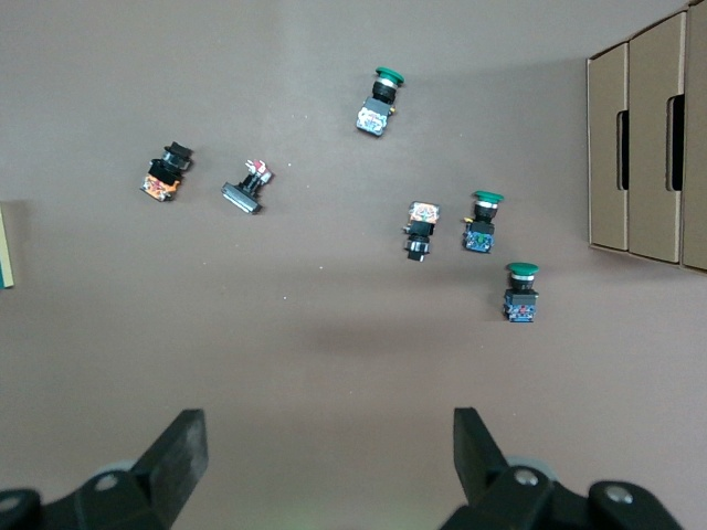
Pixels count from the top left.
closest to lens, the spot at <655, 425> or the spot at <608, 169>: The spot at <608, 169>
the spot at <515, 93> range from camera: 0.549 meters
direct distance the load switch at <165, 173>–the spot at <515, 93>: 0.464 meters
the load switch at <165, 173> depth from viewpoint: 0.549 meters
depth of the spot at <267, 210>: 0.582 meters
depth difference (the spot at <441, 513> farther than the spot at <367, 25>): 0.124 meters
